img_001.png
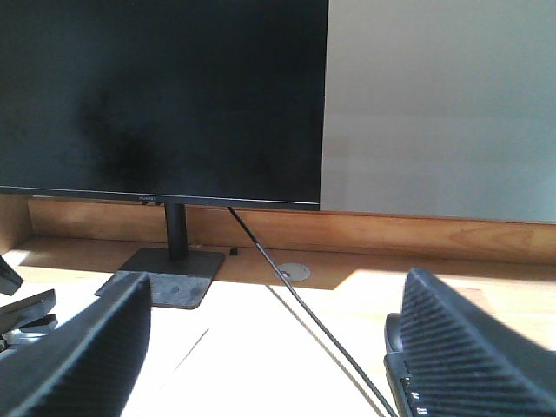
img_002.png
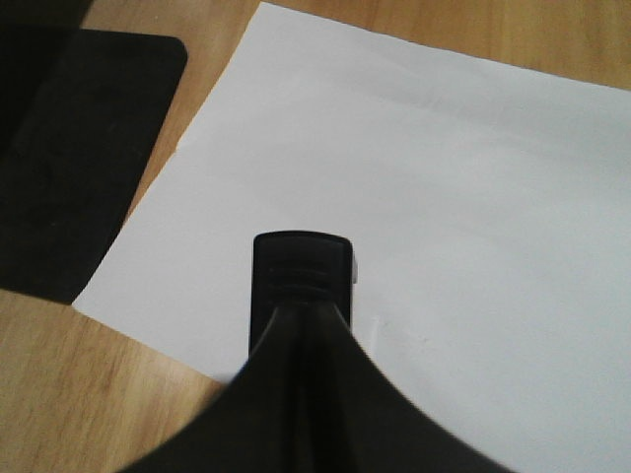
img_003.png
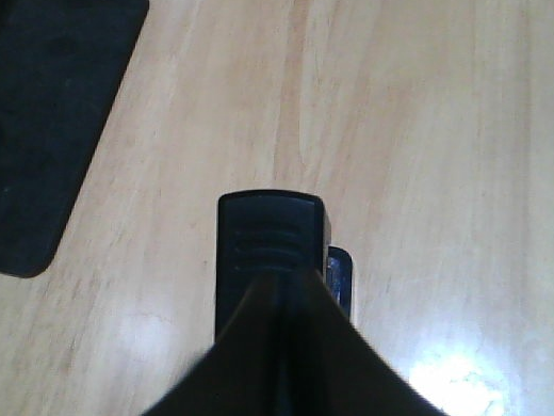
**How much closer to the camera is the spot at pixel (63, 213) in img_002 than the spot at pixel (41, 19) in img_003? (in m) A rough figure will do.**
0.04 metres

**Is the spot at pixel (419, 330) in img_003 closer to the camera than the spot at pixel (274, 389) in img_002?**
No

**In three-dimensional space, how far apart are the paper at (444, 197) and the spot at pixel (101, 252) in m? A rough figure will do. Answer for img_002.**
Approx. 0.18 metres

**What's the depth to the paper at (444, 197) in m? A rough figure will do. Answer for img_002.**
Approx. 0.25 metres

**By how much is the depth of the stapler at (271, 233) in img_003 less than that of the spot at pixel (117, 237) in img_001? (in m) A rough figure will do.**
0.73 metres

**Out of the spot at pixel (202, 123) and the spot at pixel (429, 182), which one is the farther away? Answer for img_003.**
The spot at pixel (202, 123)

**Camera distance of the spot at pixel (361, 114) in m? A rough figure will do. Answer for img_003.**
Approx. 0.26 metres

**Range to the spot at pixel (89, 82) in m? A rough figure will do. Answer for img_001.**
Approx. 0.62 metres

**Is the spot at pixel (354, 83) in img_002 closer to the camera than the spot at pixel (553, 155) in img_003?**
No

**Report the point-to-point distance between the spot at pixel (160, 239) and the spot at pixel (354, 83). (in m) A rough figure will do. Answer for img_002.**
Approx. 0.14 metres

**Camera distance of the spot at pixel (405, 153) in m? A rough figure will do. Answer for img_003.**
Approx. 0.25 metres

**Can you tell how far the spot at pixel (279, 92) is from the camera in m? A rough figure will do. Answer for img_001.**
Approx. 0.59 metres

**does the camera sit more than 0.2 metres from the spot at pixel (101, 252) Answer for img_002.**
Yes

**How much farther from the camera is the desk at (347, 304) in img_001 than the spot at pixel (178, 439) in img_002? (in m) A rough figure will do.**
0.61 metres

